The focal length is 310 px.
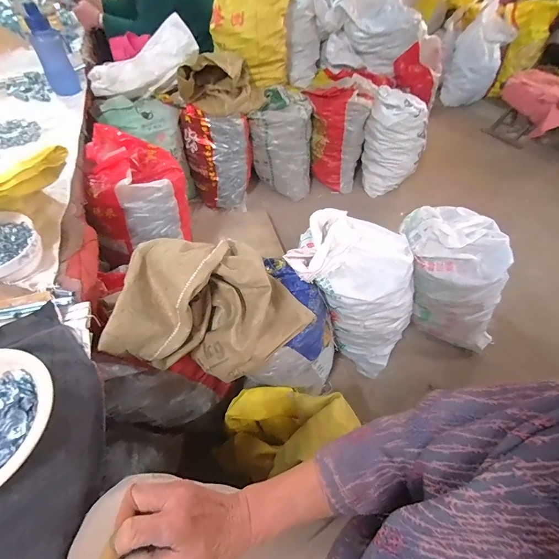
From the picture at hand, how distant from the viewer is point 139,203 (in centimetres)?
81.5

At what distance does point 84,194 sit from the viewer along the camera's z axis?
77.6cm

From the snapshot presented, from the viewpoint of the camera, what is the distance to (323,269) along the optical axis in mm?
684

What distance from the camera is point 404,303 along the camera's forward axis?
30.38 inches

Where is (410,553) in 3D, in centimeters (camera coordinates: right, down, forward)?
(9.4, 19.6, 22.3)

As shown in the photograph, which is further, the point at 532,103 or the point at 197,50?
the point at 532,103

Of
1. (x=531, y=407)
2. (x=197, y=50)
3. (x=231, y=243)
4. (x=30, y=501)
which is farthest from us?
(x=197, y=50)

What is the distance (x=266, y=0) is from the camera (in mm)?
1231

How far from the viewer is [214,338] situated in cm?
59.8

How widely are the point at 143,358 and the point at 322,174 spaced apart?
1.326m

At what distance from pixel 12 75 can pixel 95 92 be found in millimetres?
256

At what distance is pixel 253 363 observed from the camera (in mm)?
592

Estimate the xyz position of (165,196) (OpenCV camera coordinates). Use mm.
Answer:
(-311, -227, 852)

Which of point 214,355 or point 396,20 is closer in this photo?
point 214,355

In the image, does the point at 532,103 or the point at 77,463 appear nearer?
the point at 77,463

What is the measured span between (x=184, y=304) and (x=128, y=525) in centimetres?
32.2

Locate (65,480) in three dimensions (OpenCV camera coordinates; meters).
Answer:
(-0.248, 0.233, 0.361)

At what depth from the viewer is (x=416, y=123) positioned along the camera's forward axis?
1406 millimetres

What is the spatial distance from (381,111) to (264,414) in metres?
1.317

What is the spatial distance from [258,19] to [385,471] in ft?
4.822

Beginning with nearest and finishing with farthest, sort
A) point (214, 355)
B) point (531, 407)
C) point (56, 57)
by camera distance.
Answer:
point (531, 407), point (214, 355), point (56, 57)

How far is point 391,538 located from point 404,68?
6.004ft

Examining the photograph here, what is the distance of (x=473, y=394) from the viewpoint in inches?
10.90
